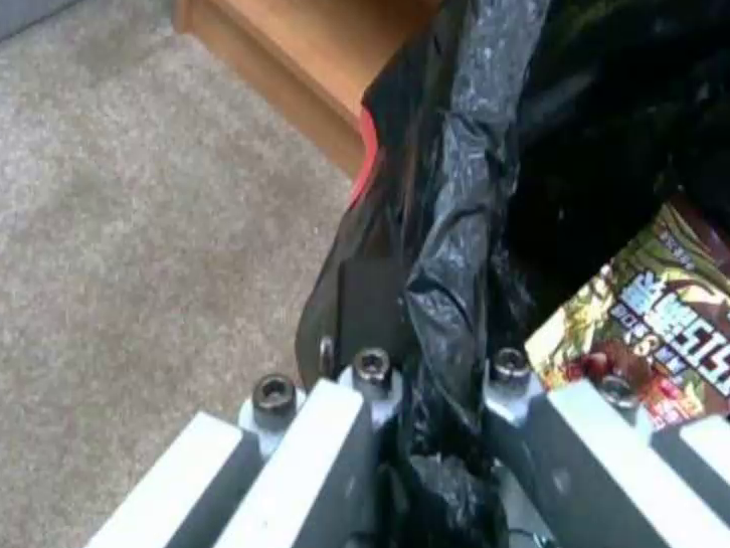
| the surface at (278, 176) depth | 53.5 centimeters |
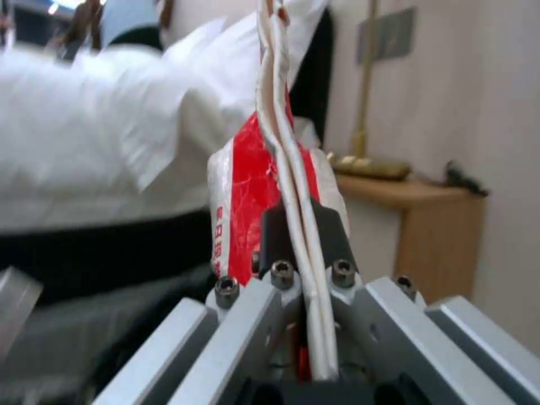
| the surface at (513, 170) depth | 57.0 centimeters |
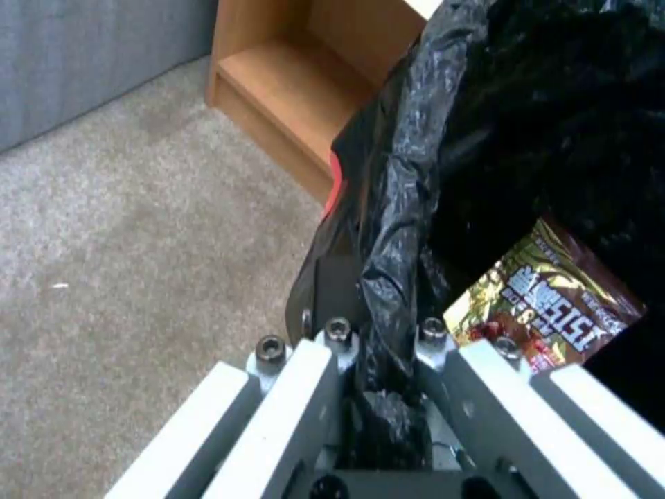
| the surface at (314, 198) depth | 58.3 centimeters |
